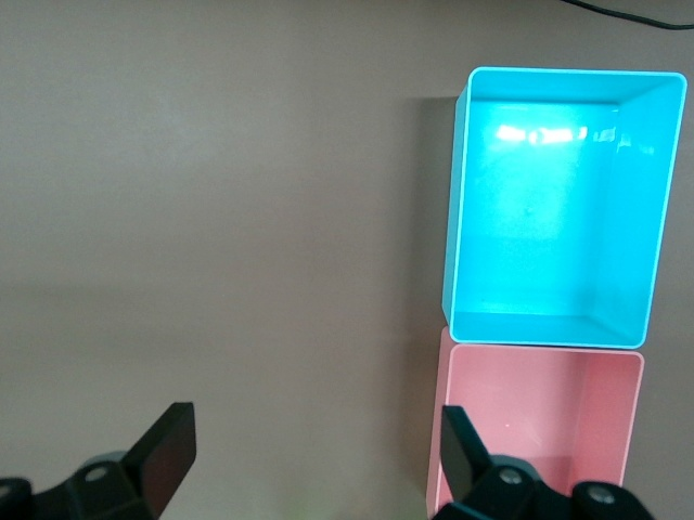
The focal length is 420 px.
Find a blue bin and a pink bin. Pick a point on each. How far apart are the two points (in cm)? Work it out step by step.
Blue bin: pixel (565, 152), depth ≈ 57.3 cm
Pink bin: pixel (550, 406), depth ≈ 63.1 cm
Gap across the image ≈ 37.1 cm
Depth gap = 63.1 - 57.3 = 5.8 cm
Distance = √(gap across the image² + depth gap²) = √(37.1² + 5.8²) = 37.6 cm
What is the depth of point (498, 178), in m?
0.58
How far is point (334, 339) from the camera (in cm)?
62.2
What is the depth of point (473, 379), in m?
0.63
